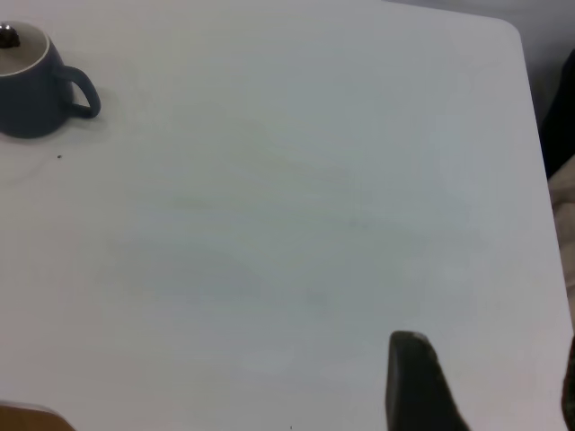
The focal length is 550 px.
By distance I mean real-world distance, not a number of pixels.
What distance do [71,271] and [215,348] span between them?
149 mm

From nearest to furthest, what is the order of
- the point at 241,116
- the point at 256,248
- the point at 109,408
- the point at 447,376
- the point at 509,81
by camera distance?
the point at 109,408, the point at 447,376, the point at 256,248, the point at 241,116, the point at 509,81

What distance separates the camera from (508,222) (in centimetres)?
57.1

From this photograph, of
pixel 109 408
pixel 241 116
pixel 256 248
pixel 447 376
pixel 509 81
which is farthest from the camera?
pixel 509 81

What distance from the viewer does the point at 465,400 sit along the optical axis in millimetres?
472

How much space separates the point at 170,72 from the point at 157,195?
167mm

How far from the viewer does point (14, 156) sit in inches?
21.70

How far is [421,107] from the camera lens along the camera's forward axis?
2.106 ft

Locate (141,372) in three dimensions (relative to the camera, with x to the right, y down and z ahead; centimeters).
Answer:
(-11.7, 12.7, 45.8)

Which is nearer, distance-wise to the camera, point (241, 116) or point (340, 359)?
point (340, 359)

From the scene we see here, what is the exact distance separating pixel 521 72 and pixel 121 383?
0.587 metres

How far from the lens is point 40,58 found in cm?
49.4

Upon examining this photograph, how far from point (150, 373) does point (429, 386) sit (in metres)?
0.397

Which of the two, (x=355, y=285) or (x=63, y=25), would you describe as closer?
(x=355, y=285)

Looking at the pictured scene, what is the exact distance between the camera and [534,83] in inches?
35.29

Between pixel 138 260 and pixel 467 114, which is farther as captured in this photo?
pixel 467 114

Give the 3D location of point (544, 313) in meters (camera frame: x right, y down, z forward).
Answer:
(0.247, 0.089, 0.521)

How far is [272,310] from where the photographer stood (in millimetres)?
496

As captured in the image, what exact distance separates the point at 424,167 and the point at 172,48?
32.4 cm

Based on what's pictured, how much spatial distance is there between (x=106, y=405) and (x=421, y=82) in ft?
1.620

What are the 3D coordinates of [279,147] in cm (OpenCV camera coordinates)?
(-0.3, -7.9, 59.1)

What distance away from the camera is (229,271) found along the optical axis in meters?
0.512

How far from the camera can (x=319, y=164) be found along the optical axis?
585 mm
